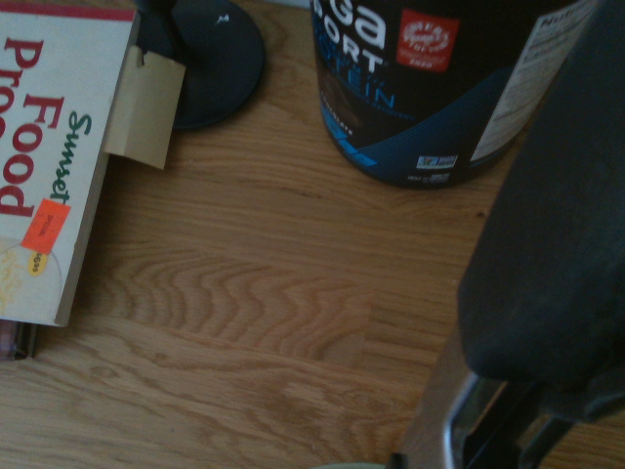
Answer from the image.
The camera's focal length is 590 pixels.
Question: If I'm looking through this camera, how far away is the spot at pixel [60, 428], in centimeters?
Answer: About 33.2cm.

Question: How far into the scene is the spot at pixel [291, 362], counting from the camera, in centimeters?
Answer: Its depth is about 33.9cm.

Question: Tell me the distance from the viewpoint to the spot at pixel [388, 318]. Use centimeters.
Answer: About 34.5cm.

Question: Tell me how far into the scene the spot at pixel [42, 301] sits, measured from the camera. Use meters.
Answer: It's 0.325m away.

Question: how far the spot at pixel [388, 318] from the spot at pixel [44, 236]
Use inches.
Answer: About 7.9in, straight-line.

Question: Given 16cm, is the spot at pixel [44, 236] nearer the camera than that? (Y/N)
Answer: N

